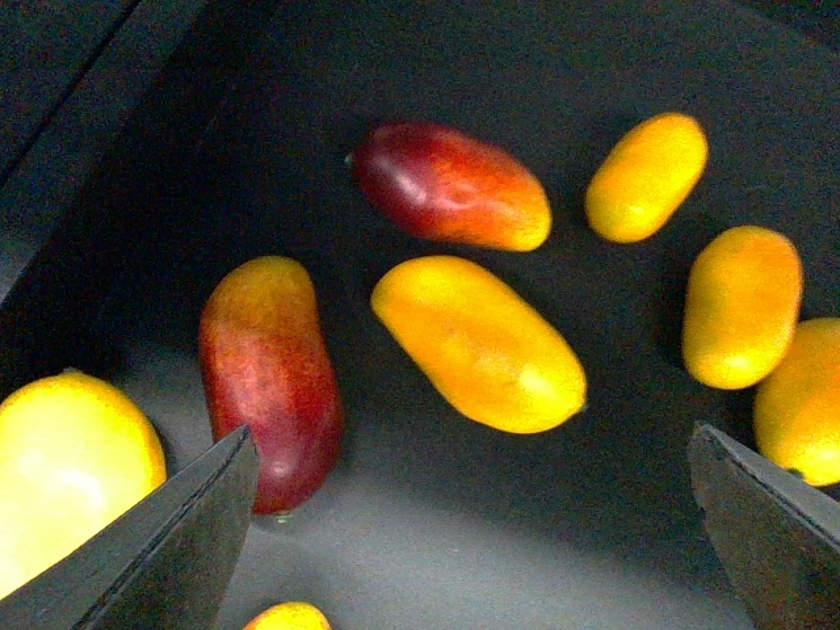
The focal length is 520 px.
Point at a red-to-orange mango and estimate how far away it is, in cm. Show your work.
Pixel: (454, 183)
Endpoints: (436, 241), (463, 133)
Size in the image = √((463 - 436)² + (241 - 133)²) = 111 px
Physical size ≈ 6.2 cm
Distance from the camera = focal length · physical size / size in the image = 520 · 6.2 / 111 = 29.0 cm
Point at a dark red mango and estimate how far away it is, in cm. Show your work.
Pixel: (269, 381)
Endpoints: (243, 264), (296, 506)
Size in the image = √((296 - 243)² + (506 - 264)²) = 248 px
Physical size ≈ 11.5 cm
Distance from the camera = focal length · physical size / size in the image = 520 · 11.5 / 248 = 24.1 cm
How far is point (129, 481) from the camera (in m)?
0.205
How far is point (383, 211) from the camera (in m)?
0.286
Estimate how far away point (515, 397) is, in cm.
24.9
